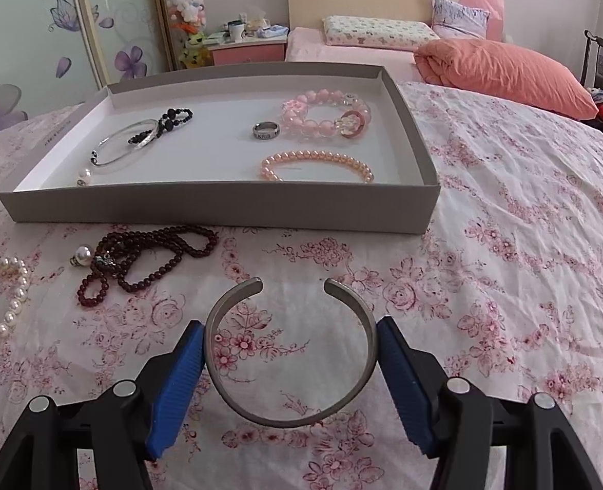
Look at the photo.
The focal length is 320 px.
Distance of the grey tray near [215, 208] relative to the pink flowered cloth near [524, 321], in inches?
Roughly 6.9 inches.

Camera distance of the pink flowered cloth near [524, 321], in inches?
Roughly 5.2 inches.

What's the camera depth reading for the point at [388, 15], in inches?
Roughly 62.5 inches.

